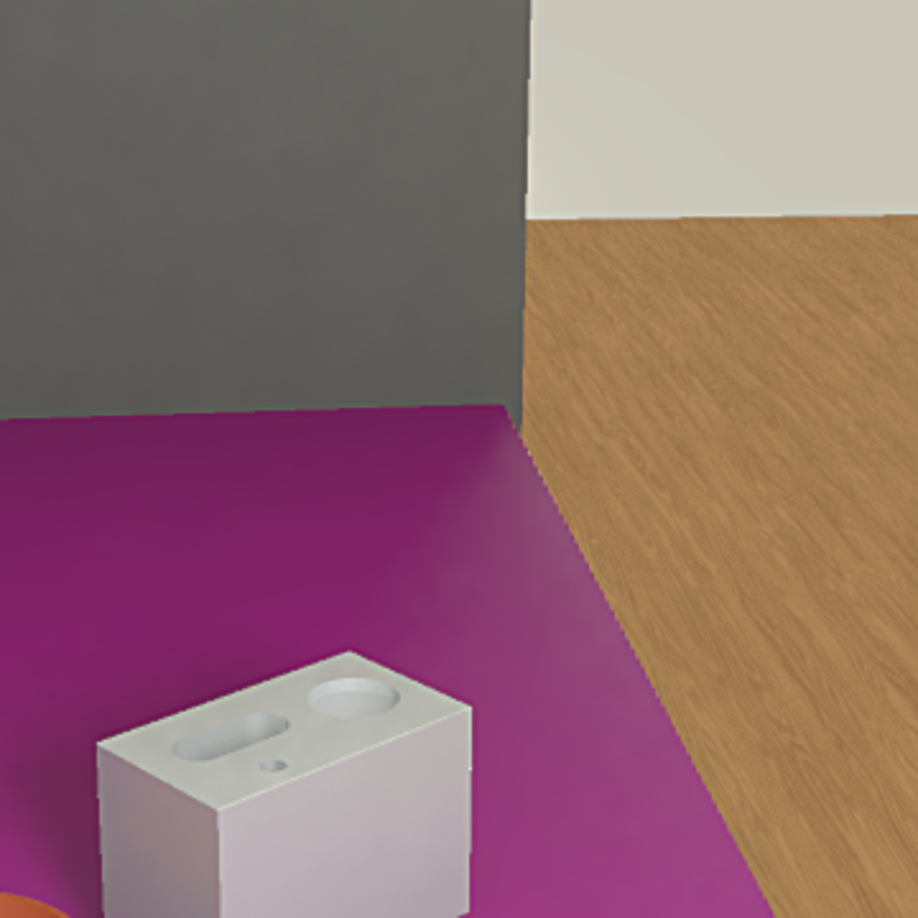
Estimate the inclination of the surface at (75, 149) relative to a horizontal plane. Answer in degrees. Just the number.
90
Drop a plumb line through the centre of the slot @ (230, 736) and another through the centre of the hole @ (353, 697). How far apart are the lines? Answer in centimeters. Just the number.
4.6
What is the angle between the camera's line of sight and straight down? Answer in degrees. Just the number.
71
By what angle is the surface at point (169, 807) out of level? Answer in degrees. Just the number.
90
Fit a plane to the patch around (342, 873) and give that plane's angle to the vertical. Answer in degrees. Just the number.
0
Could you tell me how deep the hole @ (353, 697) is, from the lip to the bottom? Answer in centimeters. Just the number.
0.4
